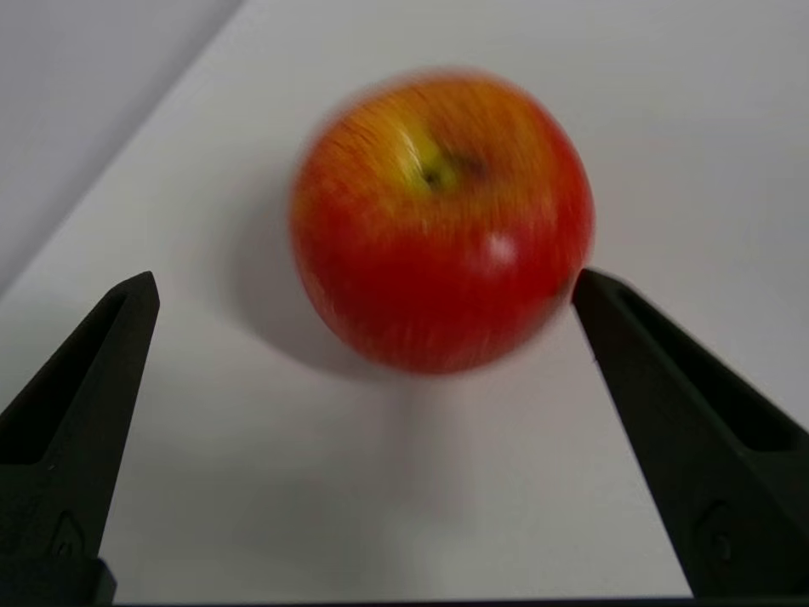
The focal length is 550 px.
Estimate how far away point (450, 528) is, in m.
0.170
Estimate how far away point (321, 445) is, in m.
0.187
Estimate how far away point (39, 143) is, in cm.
26.8
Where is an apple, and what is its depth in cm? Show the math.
Pixel: (442, 221)
Edge pixels: (303, 283), (581, 164)
Span in the image = sqrt((581 - 303)^2 + (283 - 164)^2) = 302 px
True span: about 8.1 cm
Depth = focal length * true span / span in the image = 550 * 8.1 / 302 = 14.8 cm
